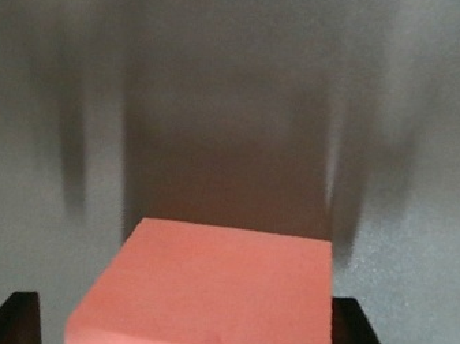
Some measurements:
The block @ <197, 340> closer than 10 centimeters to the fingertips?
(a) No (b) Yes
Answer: (b) Yes
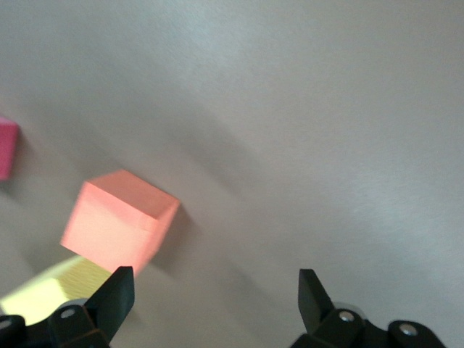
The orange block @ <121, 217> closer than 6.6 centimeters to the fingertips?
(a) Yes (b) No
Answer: (b) No
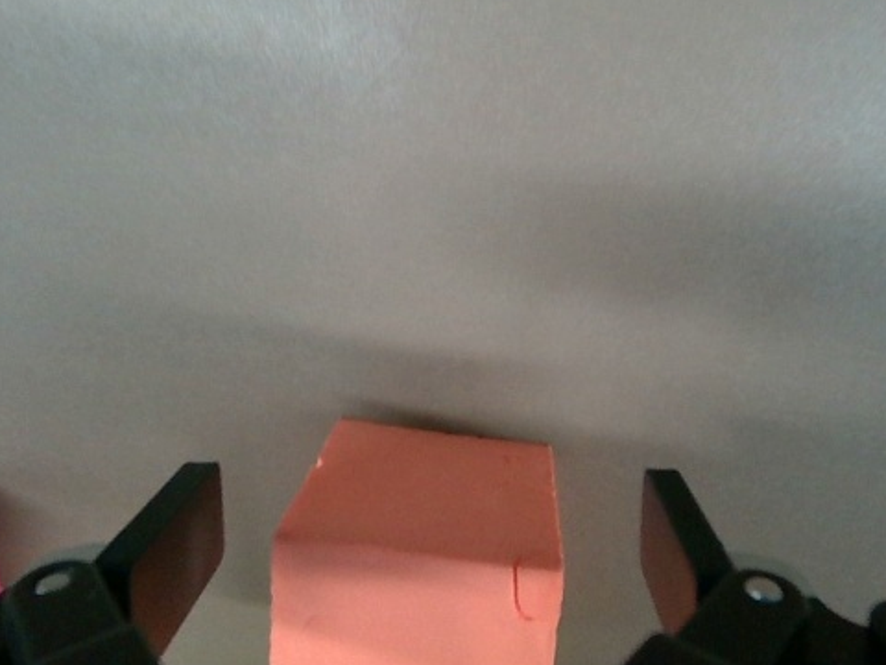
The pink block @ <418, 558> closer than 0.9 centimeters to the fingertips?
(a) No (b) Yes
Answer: (a) No
